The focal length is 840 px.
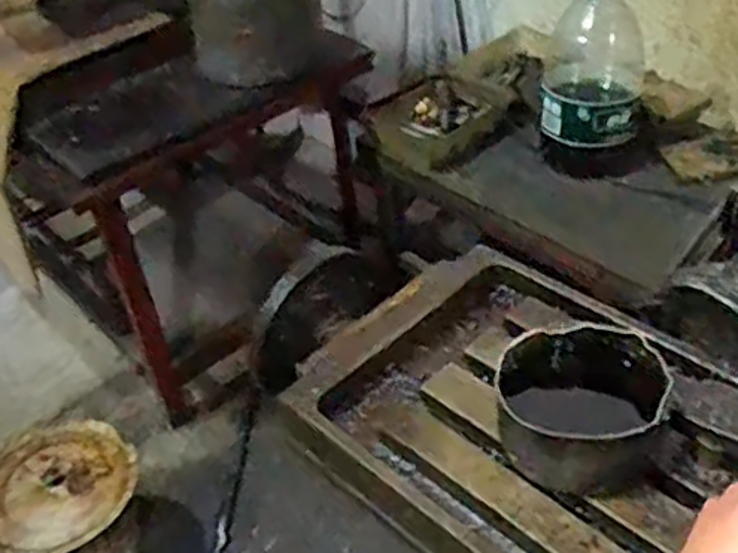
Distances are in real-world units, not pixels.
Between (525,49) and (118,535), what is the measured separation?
4.222 feet

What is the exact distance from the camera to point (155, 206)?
2160 millimetres

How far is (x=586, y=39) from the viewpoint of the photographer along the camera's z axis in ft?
4.78

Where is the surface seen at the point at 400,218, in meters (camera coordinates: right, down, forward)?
(0.071, -0.132, 1.879)

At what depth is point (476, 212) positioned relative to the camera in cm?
150.4

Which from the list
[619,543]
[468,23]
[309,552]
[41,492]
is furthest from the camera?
[468,23]

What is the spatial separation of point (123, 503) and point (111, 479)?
5.6 cm

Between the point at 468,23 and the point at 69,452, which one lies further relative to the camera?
the point at 468,23

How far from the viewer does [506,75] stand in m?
1.81

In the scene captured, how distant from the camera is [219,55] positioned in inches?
59.36

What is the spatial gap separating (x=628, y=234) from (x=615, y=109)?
0.748ft

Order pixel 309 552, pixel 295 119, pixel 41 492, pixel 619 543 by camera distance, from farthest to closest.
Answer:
pixel 295 119 → pixel 309 552 → pixel 41 492 → pixel 619 543

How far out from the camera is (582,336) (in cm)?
58.1

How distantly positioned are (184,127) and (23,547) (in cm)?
73.6

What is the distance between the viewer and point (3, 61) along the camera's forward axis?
1.54 metres

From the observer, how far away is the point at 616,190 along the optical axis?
1.52 m

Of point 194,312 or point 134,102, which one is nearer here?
point 134,102

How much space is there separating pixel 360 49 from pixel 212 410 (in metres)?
0.79

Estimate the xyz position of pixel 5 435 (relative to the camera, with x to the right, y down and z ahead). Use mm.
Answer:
(-747, 327, 1730)

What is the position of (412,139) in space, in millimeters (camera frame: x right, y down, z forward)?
(83, -264, 1598)

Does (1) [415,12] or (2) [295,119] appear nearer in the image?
(1) [415,12]

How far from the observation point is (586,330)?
1.896 ft

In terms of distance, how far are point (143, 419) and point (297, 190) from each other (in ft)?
2.76
